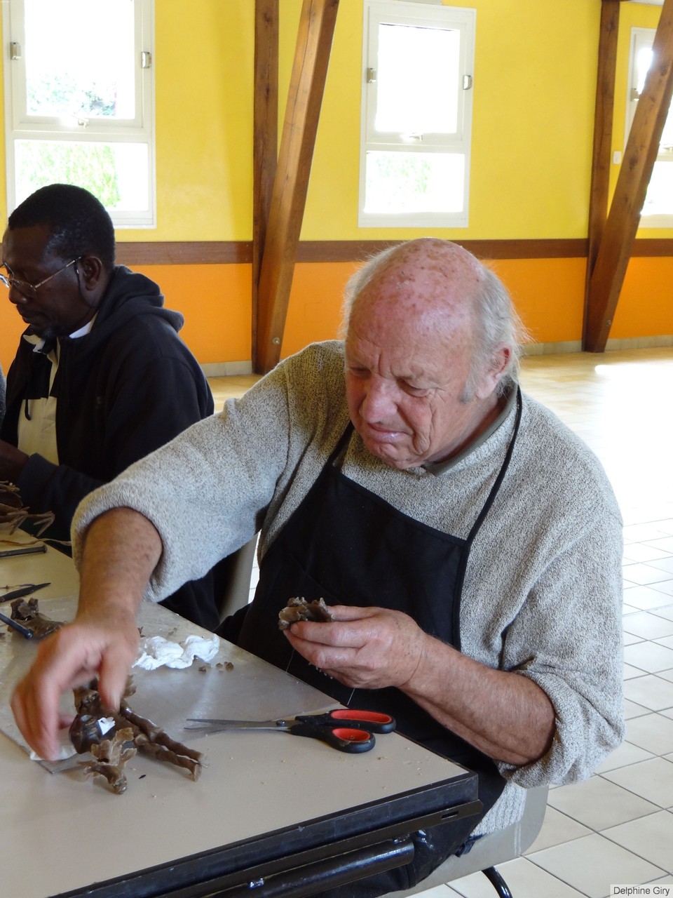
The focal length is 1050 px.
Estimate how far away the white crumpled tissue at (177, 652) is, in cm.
148.9
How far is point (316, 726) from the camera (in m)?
1.287
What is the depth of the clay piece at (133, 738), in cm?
120.4
